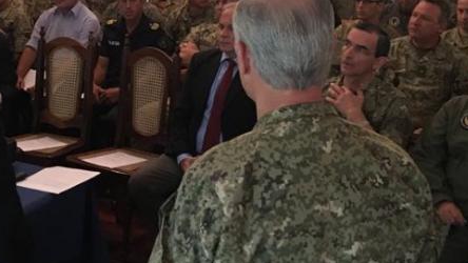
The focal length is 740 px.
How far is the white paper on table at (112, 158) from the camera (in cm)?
363.5
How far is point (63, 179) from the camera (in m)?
2.56
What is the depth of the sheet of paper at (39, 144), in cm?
377.5
